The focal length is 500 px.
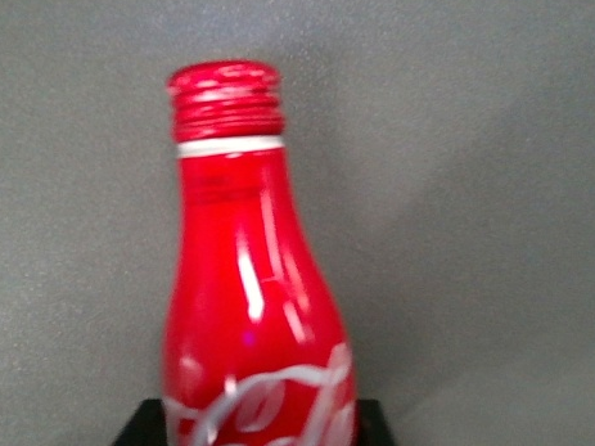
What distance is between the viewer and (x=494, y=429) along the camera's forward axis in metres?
0.170

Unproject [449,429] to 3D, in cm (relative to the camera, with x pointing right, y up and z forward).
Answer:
(5.2, -7.2, 16.8)

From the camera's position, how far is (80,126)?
5.75 inches

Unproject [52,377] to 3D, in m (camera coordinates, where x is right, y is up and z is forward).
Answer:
(-0.078, -0.049, 0.153)

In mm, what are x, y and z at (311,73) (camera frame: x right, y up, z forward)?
(4, 45, 151)

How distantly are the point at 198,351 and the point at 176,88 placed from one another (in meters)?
0.066

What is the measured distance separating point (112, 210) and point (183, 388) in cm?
6.0

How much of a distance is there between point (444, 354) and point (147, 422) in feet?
0.318

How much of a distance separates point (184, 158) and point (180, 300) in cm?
3.7

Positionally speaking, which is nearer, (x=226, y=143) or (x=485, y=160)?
(x=226, y=143)

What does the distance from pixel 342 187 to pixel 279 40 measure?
0.047 metres

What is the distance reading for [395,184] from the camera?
15.7 cm

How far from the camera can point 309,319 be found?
0.124 meters

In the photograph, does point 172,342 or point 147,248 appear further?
point 147,248

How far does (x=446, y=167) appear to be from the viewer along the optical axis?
0.520ft

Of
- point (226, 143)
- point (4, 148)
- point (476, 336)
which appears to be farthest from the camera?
point (476, 336)

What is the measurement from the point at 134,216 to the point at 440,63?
0.105 m

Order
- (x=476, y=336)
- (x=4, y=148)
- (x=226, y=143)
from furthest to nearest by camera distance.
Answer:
(x=476, y=336) > (x=4, y=148) > (x=226, y=143)

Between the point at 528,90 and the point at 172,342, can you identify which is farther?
the point at 528,90

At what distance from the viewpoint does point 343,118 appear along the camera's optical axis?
0.154 metres

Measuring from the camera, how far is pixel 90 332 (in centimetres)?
15.2

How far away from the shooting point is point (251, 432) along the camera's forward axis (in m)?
0.116

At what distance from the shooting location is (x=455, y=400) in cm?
16.7
